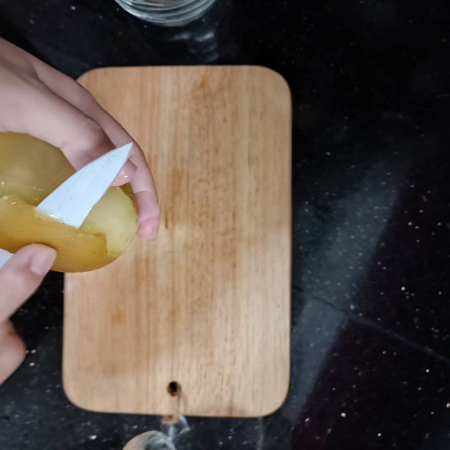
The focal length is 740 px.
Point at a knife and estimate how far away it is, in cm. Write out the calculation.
Location: (84, 188)
Endpoints: (52, 217), (131, 145)
Size in pixels = √((131 - 52)² + (217 - 145)²) = 107 px
Real size ≈ 7.0 cm
Depth = focal length × real size / size in pixels = 740 × 7.0 / 107 = 48.4 cm
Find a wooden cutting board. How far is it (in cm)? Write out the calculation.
Location: (198, 257)
Endpoints: (170, 412), (221, 69)
Size in pixels = √((221 - 170)² + (412 - 69)²) = 347 px
Real size ≈ 28.9 cm
Depth = focal length × real size / size in pixels = 740 × 28.9 / 347 = 61.6 cm
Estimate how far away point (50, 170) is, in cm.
49.7
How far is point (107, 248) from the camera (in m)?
0.52
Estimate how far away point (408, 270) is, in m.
0.64
